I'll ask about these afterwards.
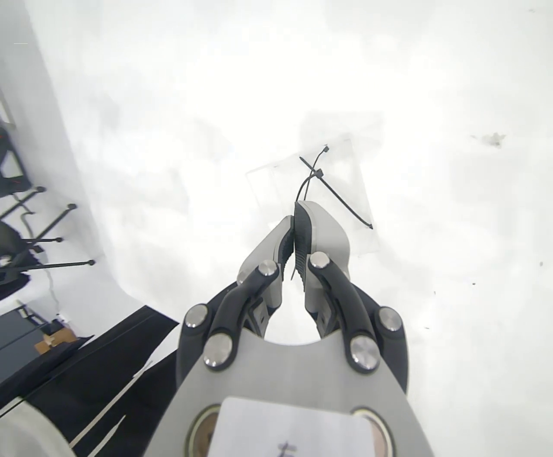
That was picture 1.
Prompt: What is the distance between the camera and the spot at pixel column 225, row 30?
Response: 172 mm

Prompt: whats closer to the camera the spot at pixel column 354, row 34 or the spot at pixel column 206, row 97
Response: the spot at pixel column 354, row 34

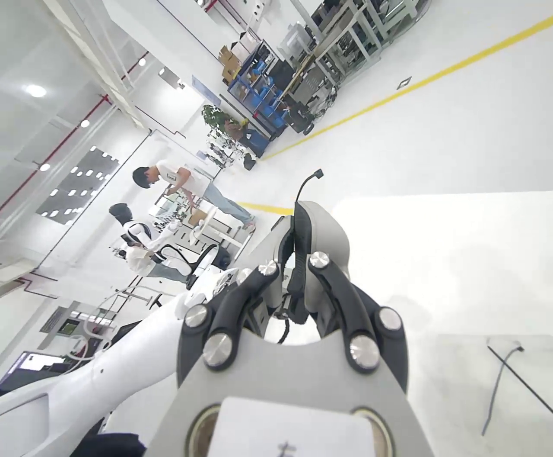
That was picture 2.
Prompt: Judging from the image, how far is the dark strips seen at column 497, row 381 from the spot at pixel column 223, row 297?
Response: 314 mm

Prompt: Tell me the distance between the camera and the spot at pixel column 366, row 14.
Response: 2887 mm

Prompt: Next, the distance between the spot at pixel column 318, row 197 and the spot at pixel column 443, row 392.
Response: 1924 mm

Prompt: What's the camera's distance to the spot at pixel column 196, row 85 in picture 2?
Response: 4524 mm

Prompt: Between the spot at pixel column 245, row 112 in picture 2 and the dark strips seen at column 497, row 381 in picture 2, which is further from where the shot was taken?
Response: the spot at pixel column 245, row 112 in picture 2

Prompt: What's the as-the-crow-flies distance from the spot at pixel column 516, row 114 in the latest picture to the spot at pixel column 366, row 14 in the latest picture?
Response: 3066 mm

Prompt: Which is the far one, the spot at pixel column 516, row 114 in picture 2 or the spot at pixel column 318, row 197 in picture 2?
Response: the spot at pixel column 318, row 197 in picture 2

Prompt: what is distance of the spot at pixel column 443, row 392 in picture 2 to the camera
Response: 230 mm

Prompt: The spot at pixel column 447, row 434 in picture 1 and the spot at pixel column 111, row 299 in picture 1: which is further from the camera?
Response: the spot at pixel column 111, row 299 in picture 1

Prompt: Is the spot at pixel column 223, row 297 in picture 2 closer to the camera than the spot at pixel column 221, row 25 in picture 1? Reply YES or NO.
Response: YES

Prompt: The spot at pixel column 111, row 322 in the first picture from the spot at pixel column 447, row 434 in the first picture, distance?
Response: 3271 mm

